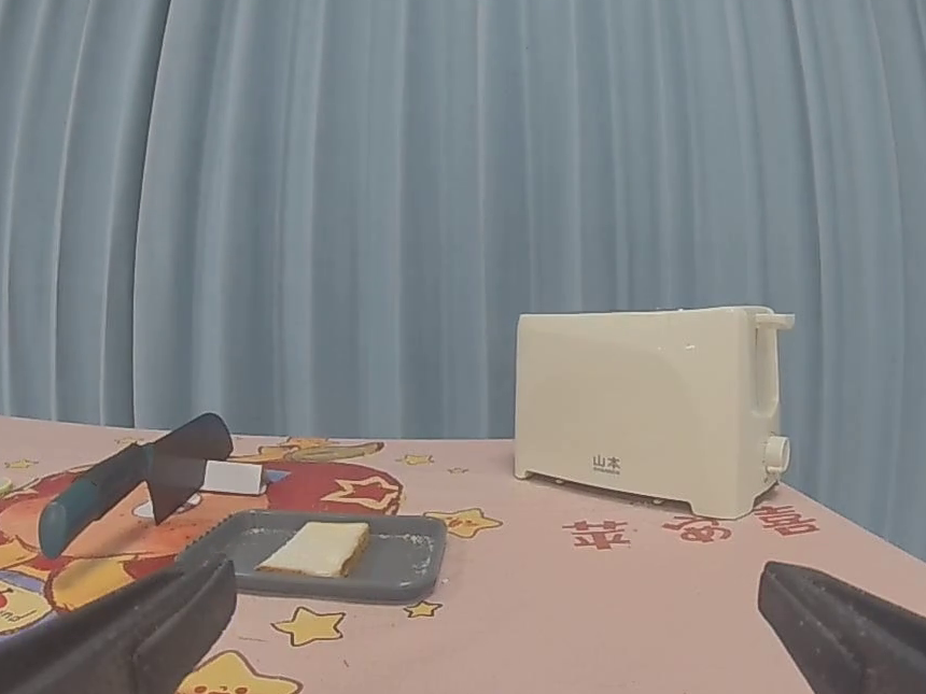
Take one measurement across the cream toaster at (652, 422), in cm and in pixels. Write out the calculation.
True span ≈ 15.0 cm
Opposite edges: (651, 497), (655, 310)
Span in pixels = sqrt((655 - 651)^2 + (497 - 310)^2) = 187 px
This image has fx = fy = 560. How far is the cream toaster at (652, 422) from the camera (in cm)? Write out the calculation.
Depth = focal length * true span / span in pixels = 560 * 15.0 / 187 = 44.9 cm
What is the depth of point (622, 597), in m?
0.28
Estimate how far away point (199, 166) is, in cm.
124.8
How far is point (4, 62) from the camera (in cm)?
124.4
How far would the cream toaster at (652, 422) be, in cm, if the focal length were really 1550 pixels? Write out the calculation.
Depth = focal length * true span / span in pixels = 1550 * 15.0 / 187 = 124.3 cm
